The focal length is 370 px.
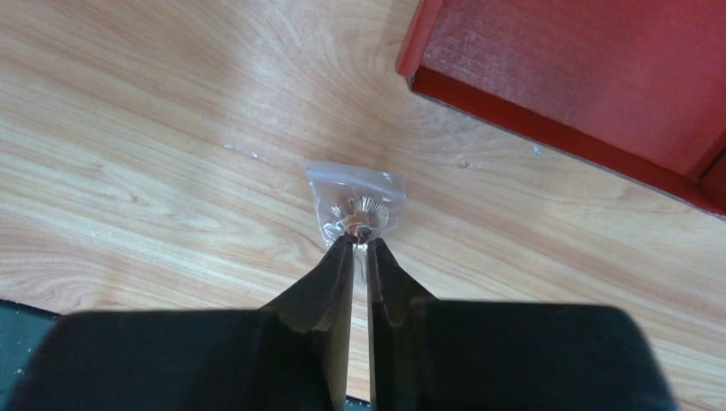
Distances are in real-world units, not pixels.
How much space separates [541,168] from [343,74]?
0.271ft

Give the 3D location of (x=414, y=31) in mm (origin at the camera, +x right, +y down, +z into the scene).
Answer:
(15, -46, 98)

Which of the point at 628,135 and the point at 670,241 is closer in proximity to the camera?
the point at 628,135

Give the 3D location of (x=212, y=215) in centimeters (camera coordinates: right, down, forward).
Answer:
(-6.1, 0.5, 15.3)

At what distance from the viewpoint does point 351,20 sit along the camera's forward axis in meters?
0.12

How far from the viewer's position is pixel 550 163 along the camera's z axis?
13.9cm

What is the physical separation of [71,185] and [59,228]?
24 mm

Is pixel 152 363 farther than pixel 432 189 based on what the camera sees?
No

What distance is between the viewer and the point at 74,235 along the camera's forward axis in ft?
0.52

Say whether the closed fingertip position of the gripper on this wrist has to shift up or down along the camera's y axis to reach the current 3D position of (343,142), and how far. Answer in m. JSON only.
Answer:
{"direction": "up", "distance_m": 0.041}

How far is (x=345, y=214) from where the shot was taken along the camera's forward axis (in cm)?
14.9

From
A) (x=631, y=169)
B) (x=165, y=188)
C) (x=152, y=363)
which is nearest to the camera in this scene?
(x=152, y=363)

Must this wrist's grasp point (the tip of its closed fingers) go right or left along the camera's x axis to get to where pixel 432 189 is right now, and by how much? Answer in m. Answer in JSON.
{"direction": "right", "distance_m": 0.035}

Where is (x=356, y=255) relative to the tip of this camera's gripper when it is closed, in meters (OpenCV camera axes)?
(0.005, 0.004, 0.005)

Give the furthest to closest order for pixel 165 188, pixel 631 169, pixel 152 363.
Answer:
pixel 165 188
pixel 631 169
pixel 152 363

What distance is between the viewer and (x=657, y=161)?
136 mm

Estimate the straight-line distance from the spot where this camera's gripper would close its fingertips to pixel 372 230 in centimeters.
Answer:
1.3

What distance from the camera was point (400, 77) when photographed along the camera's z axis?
0.415ft

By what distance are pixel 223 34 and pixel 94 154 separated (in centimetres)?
7.2

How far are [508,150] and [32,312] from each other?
233 mm

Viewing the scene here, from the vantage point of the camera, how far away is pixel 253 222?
0.506 feet

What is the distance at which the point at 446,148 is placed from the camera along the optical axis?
0.14 m

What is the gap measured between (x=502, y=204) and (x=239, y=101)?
109 mm

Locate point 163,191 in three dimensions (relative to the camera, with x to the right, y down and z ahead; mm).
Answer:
(-80, -5, 148)

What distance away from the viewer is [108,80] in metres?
0.13

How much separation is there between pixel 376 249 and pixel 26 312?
0.18m

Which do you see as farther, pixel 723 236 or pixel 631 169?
pixel 723 236
